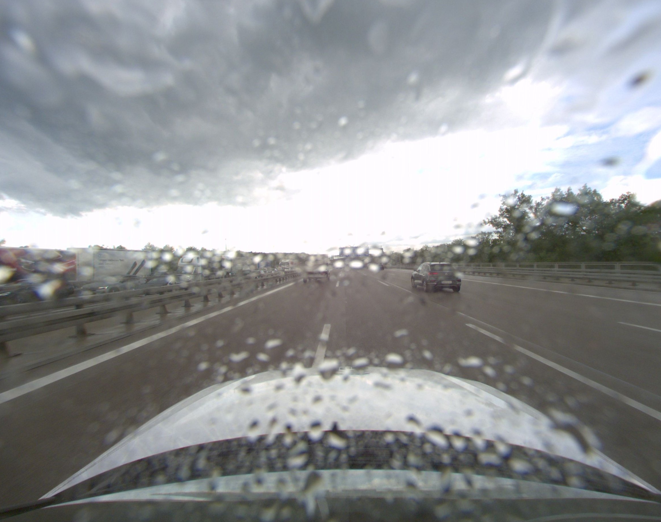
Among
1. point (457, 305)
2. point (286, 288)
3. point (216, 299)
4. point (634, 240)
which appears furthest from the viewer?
point (634, 240)

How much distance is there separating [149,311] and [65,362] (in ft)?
15.2

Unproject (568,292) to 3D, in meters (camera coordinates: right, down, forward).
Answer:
(11.24, 1.47, 12.59)

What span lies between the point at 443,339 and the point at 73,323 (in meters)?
7.23

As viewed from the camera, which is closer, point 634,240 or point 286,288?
point 286,288

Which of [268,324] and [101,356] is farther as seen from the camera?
[268,324]

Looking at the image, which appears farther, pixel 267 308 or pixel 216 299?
pixel 216 299

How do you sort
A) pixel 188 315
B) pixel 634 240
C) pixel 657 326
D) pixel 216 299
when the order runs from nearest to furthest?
pixel 657 326 < pixel 188 315 < pixel 216 299 < pixel 634 240

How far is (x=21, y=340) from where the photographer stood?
5204 millimetres

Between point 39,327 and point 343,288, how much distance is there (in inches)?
514

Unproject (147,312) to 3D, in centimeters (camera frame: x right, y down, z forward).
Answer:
(-554, 156, 866)

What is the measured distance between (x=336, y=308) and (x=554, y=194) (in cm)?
4559

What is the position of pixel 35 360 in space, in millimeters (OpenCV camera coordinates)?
(-4600, 1534, 4529)

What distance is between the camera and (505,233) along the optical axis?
45.1 meters

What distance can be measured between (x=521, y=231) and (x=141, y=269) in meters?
50.1

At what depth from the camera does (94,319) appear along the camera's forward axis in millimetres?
6029

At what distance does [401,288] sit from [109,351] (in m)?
13.7

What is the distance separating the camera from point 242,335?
19.8 ft

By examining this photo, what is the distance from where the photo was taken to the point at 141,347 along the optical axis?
17.8ft

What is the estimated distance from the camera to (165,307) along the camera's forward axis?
882 cm

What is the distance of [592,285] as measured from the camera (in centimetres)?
1522

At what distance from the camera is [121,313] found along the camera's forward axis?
681 cm

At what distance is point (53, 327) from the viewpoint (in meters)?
5.26
